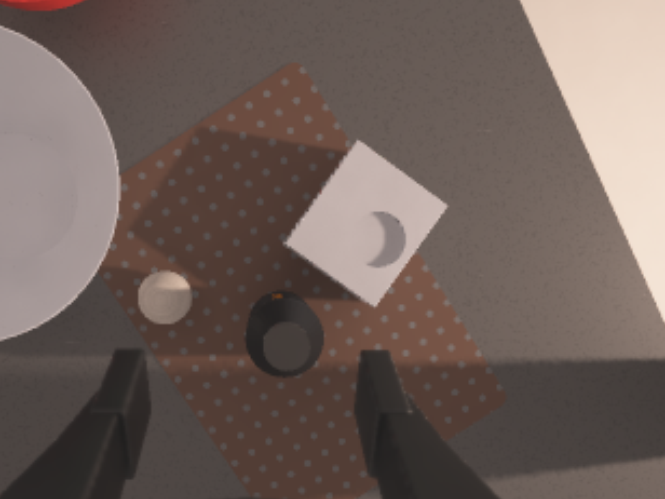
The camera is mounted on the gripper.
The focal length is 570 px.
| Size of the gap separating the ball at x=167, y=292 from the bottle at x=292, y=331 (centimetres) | 4.8 cm |
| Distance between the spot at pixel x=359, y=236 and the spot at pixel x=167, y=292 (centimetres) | 15.3 cm |
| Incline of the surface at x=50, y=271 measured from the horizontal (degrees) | 55 degrees |
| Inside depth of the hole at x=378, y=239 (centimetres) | 0.7 cm |
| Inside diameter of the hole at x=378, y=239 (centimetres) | 4.2 cm |
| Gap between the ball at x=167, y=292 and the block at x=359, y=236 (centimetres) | 8.3 cm |
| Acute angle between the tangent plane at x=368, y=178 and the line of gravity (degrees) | 90 degrees |
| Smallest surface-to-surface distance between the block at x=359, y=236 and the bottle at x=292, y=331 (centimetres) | 2.7 cm |
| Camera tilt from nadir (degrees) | 7 degrees |
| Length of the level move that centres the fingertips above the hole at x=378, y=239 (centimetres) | 9.7 cm |
